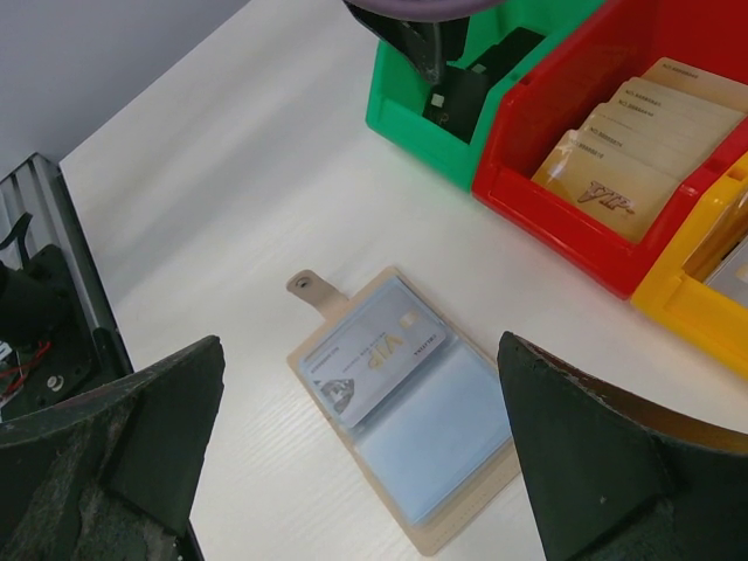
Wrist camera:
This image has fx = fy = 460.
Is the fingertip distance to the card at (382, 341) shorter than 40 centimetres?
yep

